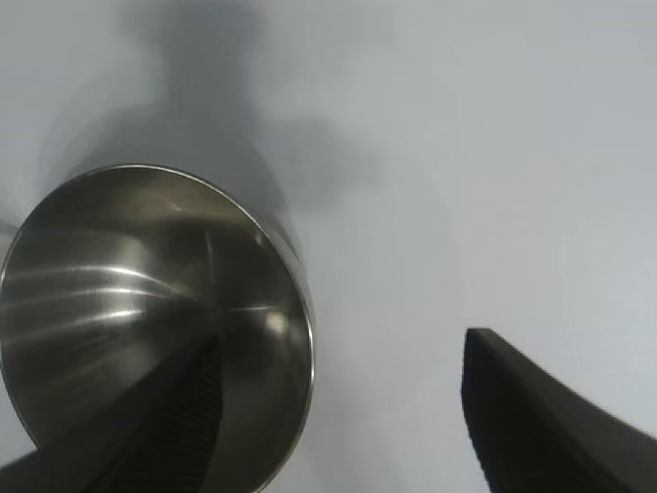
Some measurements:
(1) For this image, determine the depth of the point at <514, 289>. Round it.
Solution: It's roughly 14 in from the lens.
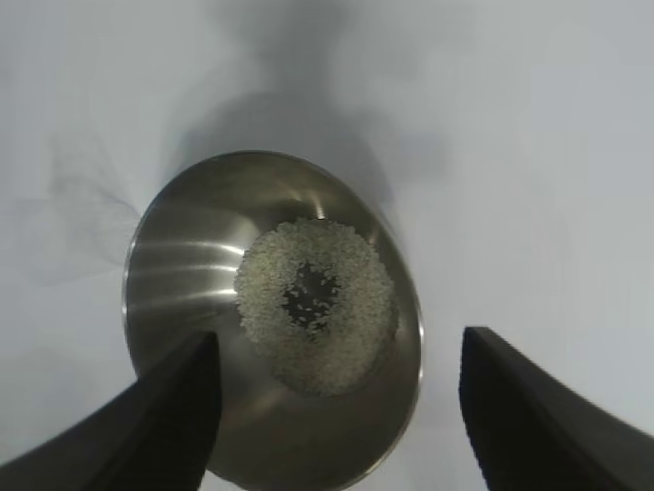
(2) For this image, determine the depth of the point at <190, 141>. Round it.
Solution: It's roughly 17 in from the lens.
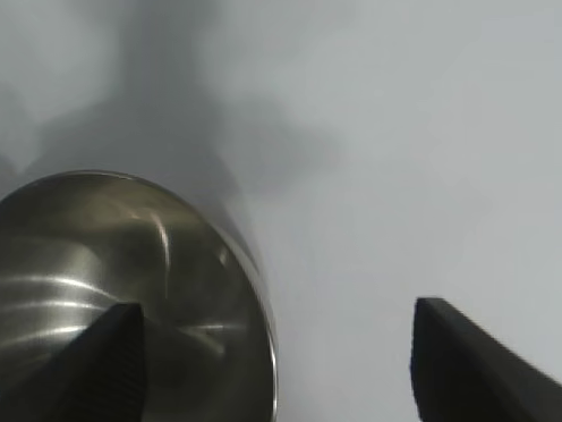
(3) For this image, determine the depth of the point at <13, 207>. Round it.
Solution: It's roughly 13 in from the lens.
